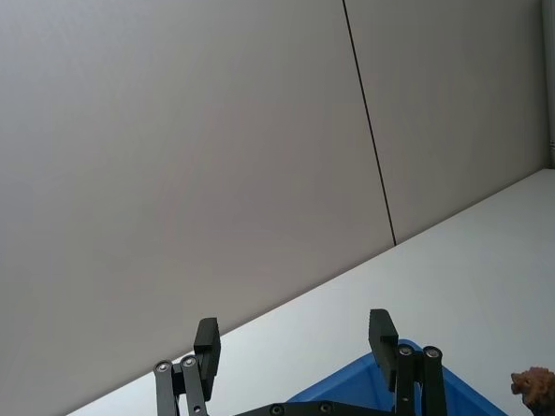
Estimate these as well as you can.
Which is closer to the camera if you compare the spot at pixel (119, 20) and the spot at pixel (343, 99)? The spot at pixel (119, 20).
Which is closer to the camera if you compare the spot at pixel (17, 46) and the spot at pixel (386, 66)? The spot at pixel (17, 46).
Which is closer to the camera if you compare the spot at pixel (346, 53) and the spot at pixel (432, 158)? The spot at pixel (346, 53).
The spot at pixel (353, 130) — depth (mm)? About 608 millimetres.
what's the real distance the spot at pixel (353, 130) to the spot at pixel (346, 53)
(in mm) About 121 millimetres.
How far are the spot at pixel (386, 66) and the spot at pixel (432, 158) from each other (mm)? About 196 millimetres.
